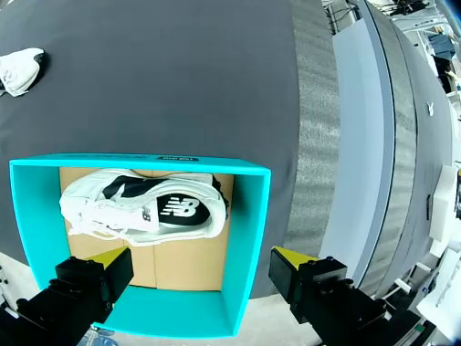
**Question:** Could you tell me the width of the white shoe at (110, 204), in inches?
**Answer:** 3.8 inches.

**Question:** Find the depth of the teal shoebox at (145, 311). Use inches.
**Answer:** 11.7 inches.

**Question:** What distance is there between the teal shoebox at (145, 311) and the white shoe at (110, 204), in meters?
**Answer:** 0.230 meters.

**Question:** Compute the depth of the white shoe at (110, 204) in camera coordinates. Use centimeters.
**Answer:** 25.2 centimeters.

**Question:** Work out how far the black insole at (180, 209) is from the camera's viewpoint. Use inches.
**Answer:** 11.3 inches.

